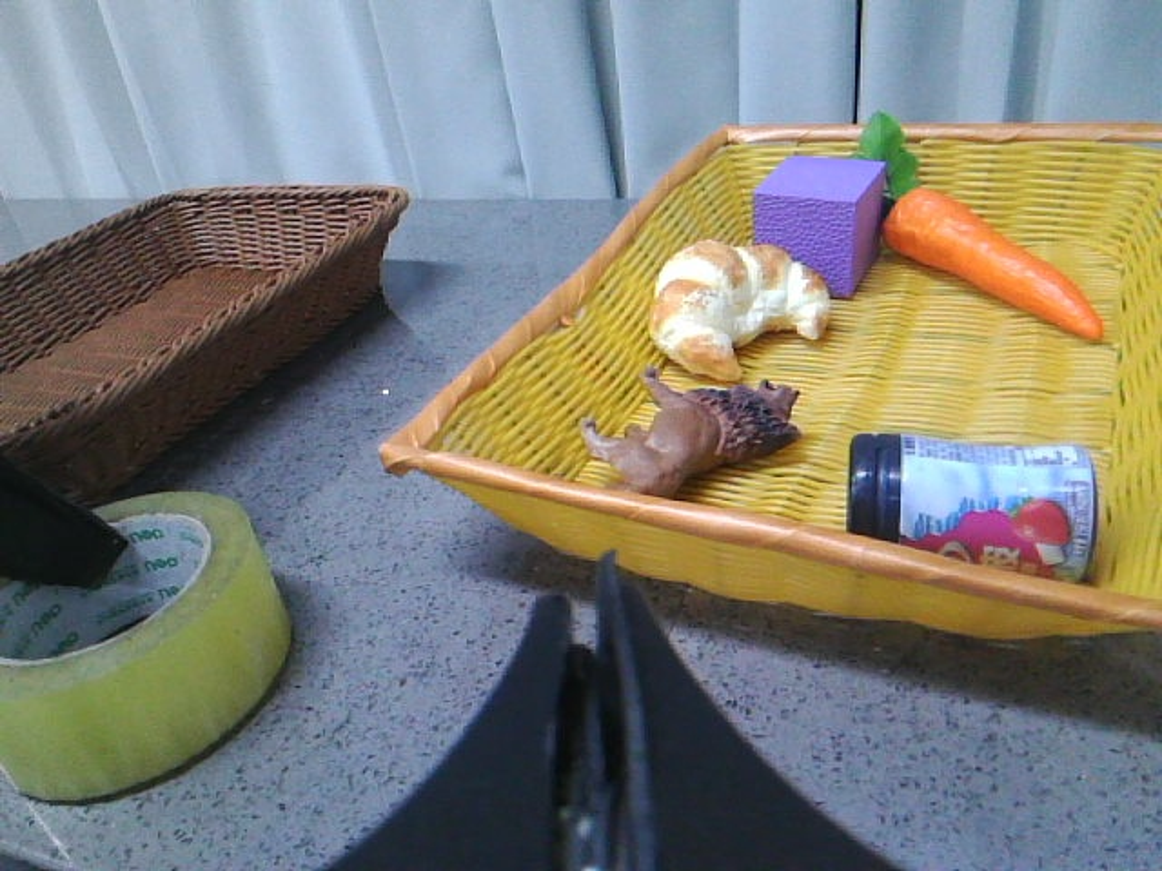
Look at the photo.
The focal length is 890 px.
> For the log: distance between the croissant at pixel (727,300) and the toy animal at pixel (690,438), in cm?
11.8 centimetres
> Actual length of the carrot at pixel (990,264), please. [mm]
125 millimetres
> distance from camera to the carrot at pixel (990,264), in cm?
48.2 centimetres
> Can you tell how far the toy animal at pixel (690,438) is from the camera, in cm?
37.8 centimetres
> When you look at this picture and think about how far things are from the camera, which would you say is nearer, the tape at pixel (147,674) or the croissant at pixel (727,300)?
The tape
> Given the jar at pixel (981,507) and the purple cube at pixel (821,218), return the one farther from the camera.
The purple cube
